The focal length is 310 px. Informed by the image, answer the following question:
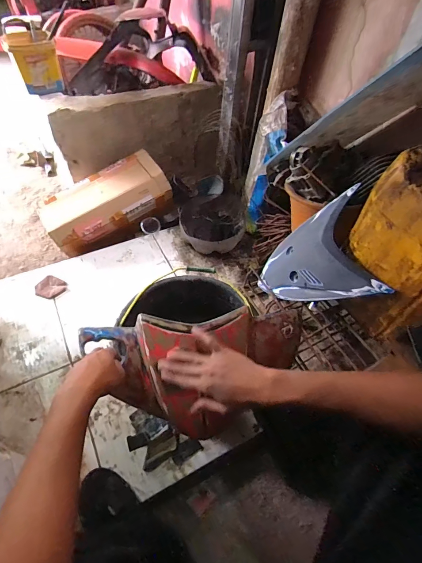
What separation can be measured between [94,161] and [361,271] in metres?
1.071

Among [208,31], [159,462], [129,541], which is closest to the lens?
[129,541]

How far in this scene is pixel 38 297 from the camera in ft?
3.410

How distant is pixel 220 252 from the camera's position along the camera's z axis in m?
1.175

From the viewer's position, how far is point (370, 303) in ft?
2.426

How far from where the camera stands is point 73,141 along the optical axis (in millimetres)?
1161

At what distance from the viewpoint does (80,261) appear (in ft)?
3.767

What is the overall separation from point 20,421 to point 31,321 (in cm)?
31.0

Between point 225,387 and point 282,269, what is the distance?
456 mm

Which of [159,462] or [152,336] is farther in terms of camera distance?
[159,462]

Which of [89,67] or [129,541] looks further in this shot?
[89,67]

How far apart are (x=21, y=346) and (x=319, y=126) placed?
1.020 m

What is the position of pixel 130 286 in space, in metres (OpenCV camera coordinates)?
(-0.282, 0.017, 1.082)

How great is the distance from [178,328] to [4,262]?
1115 millimetres

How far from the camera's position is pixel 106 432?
2.642 feet

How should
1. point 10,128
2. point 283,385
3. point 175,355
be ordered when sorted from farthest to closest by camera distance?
point 10,128 → point 175,355 → point 283,385

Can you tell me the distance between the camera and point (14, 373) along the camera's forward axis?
0.884m

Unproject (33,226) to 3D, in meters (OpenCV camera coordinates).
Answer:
(-0.806, -0.248, 1.398)

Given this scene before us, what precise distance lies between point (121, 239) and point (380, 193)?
0.909 m

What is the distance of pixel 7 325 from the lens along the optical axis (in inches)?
38.03

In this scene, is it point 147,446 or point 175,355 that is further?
point 147,446

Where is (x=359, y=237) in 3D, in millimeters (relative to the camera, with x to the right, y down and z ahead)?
(318, -95, 672)

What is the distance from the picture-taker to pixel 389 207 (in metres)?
0.586
